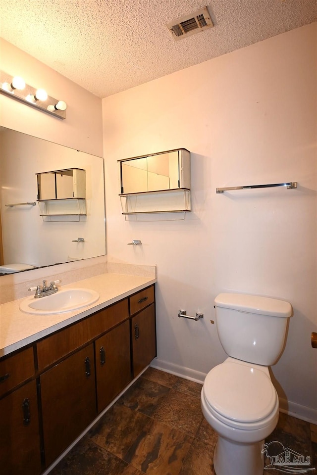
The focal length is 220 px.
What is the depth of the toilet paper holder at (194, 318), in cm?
183.9
